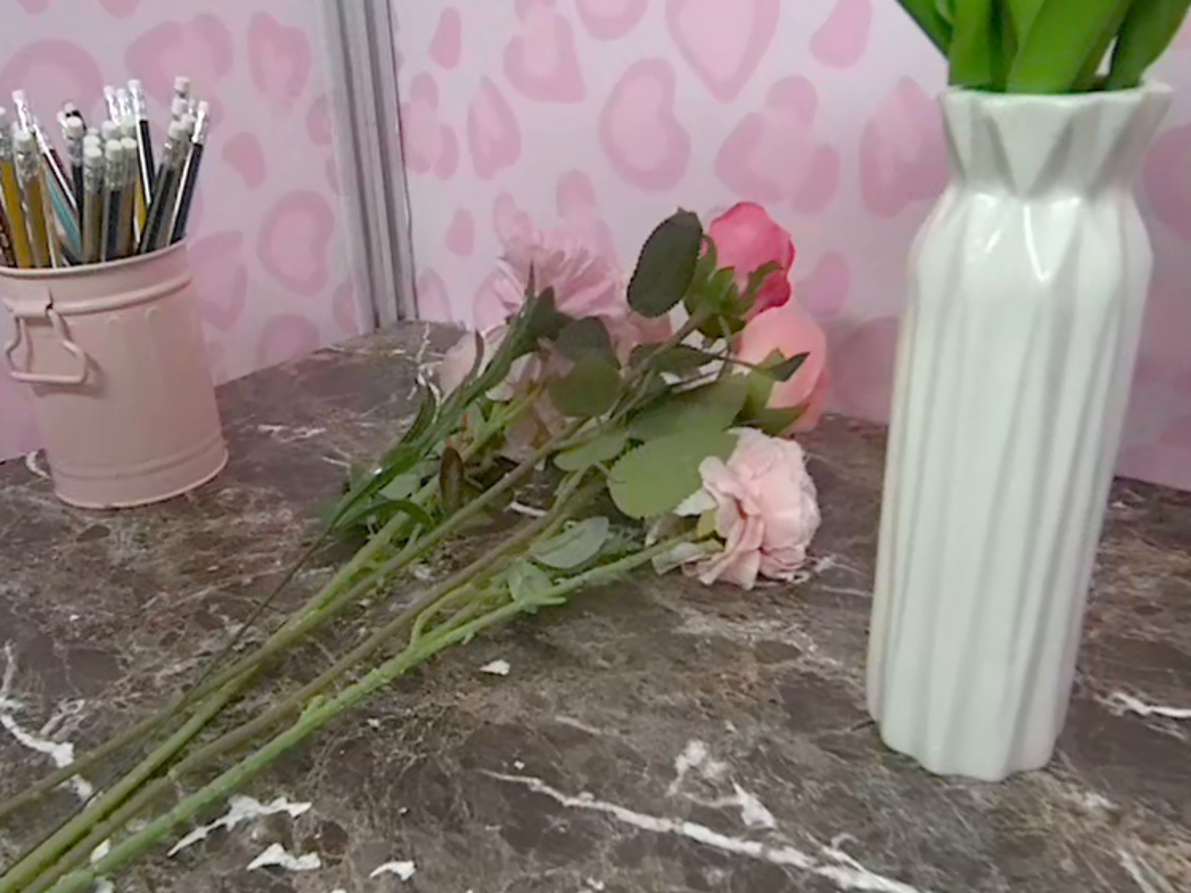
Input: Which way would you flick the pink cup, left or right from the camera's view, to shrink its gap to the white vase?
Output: Right.
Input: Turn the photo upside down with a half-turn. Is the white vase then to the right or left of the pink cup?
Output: Left.
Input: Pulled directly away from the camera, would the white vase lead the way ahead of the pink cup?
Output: No.
